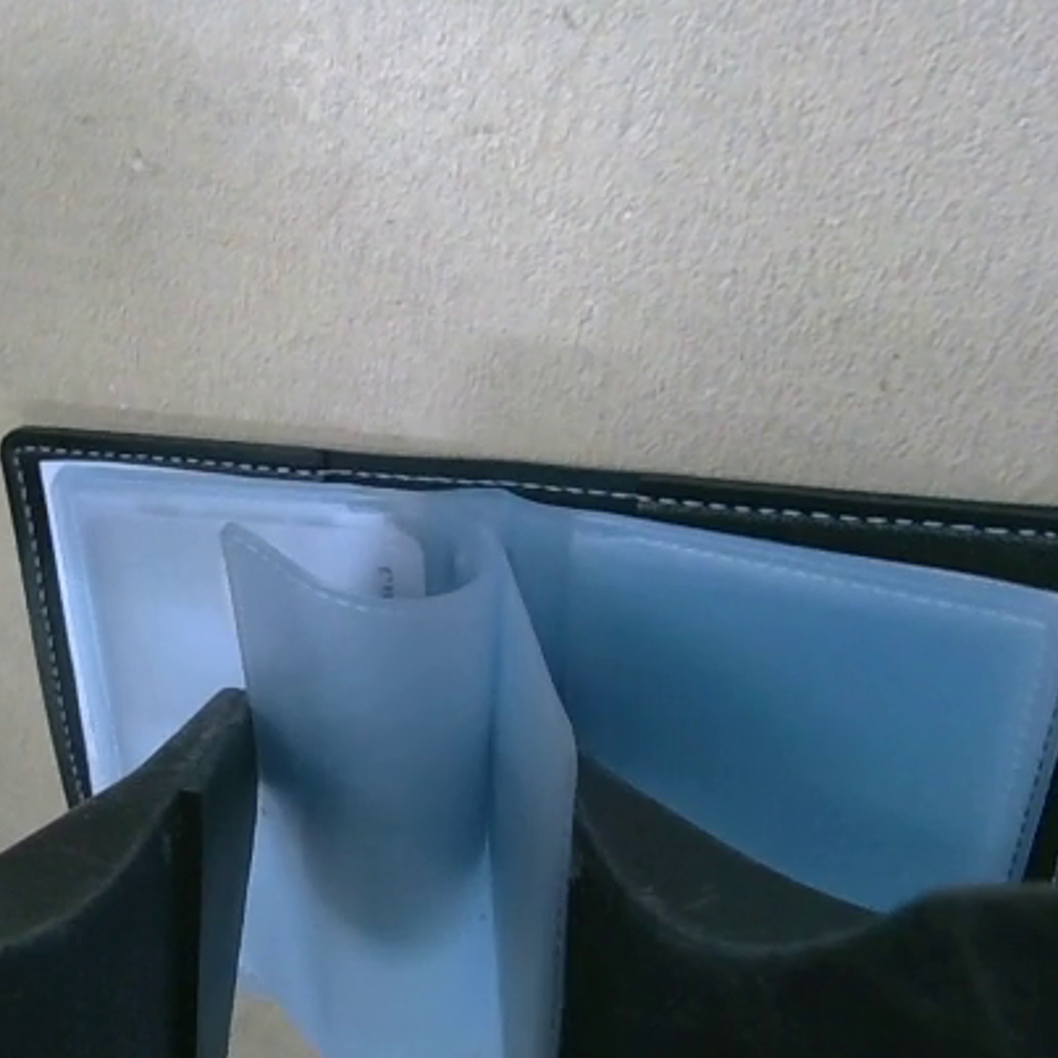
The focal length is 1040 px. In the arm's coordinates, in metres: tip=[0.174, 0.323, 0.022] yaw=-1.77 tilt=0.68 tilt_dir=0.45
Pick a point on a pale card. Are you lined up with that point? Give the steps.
Pale card: at (324, 547)
Where the gripper would land if lowered straight down: (371, 711)
Offset right in the picture ≈ -0.009 m
Offset up in the picture ≈ 0.023 m
Picture right, in the arm's axes = (cos(yaw), sin(yaw)) = (cos(-1.77), sin(-1.77)) = (-0.198, -0.980)
Picture up, in the arm's axes = (-sin(yaw), cos(yaw)) = (0.980, -0.198)
Move = offset right × picture right + offset up × picture up = -0.009 × (-0.198, -0.980) + 0.023 × (0.980, -0.198) = (0.024, 0.004) m
Target = tip + move = (0.174, 0.323) + (0.024, 0.004) = (0.198, 0.327) m
Length of the move = √(0.024² + 0.004²) = 0.024 m
Lined up (within 0.02 m)? 0.024 ≥ 0.02, so no
